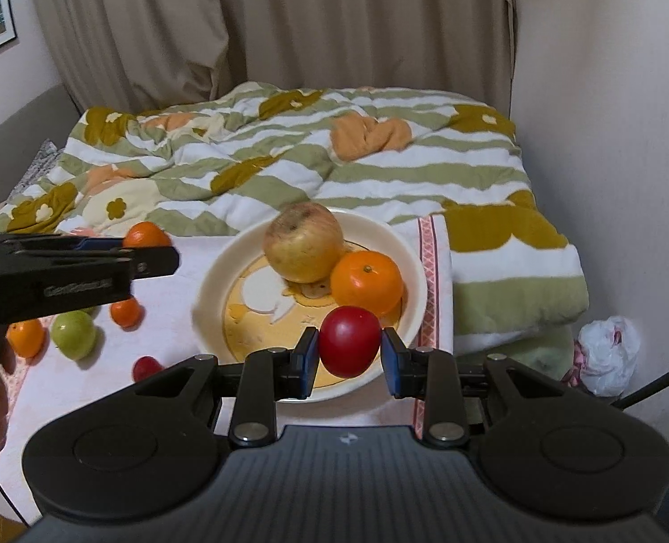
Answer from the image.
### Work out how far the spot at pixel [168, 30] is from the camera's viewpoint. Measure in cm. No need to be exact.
~98 centimeters

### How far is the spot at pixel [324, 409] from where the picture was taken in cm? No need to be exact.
~23 centimeters

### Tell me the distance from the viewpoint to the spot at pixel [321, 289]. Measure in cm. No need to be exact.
~30 centimeters

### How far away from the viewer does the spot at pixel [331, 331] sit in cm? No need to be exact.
~13 centimeters

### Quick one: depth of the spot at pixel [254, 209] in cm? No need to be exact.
~64 centimeters

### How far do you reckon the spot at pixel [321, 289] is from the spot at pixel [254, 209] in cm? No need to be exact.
~39 centimeters

